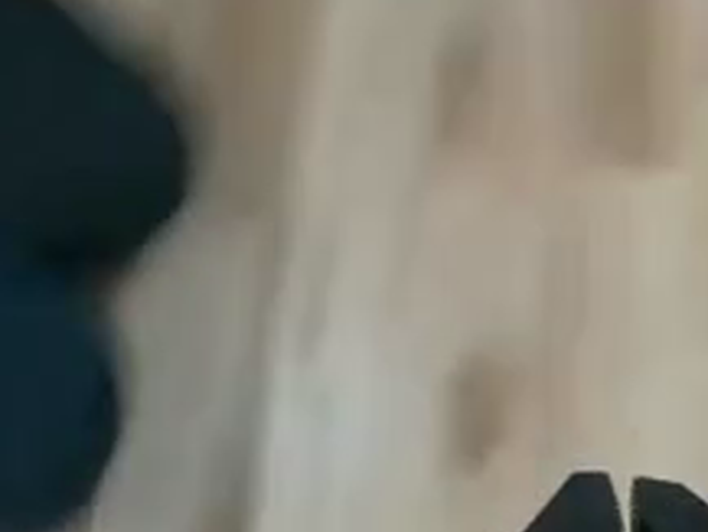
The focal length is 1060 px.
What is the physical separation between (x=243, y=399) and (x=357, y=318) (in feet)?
0.149

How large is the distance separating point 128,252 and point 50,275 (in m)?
0.025

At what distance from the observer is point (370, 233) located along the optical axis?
36.3cm

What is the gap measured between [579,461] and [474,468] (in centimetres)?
3.5

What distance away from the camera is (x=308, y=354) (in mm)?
342

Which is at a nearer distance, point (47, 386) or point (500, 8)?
point (47, 386)

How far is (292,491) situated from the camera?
32.3cm

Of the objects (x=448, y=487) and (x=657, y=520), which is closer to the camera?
(x=657, y=520)

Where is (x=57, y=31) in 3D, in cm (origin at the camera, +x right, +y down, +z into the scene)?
(-9.0, -7.2, 35.5)

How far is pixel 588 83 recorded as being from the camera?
400mm

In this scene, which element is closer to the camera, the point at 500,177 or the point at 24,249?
the point at 24,249

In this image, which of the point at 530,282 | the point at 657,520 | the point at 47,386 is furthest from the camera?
the point at 530,282

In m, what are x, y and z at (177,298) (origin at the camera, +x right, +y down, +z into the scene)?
(-0.053, 0.011, 0.346)

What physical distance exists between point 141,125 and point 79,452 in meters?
0.103

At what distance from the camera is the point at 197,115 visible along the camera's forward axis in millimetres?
374

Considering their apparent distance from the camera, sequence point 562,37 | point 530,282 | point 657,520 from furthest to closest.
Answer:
1. point 562,37
2. point 530,282
3. point 657,520

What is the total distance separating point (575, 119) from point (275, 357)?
14.5 cm

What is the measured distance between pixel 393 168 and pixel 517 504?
0.407 ft

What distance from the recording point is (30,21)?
1.165 ft

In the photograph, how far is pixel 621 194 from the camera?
1.249ft

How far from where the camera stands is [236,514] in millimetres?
319

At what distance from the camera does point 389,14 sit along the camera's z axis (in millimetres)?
402

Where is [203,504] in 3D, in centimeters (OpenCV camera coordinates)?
(-4.3, 7.1, 31.9)
